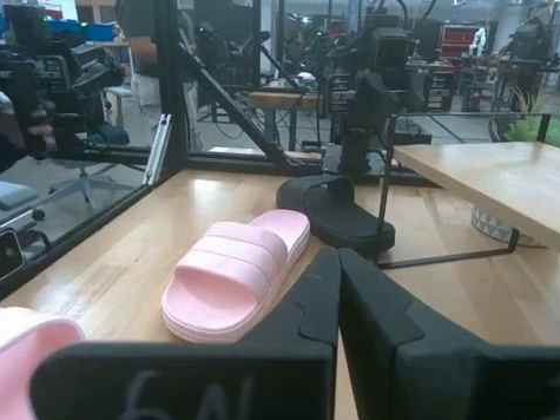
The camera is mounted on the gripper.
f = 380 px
Along the tool's pointing axis, how far past the tip is the pink slide at pixel x=236, y=271? Use mm. It may not be in the frame, in which case answer unknown.
Answer: About 209 mm
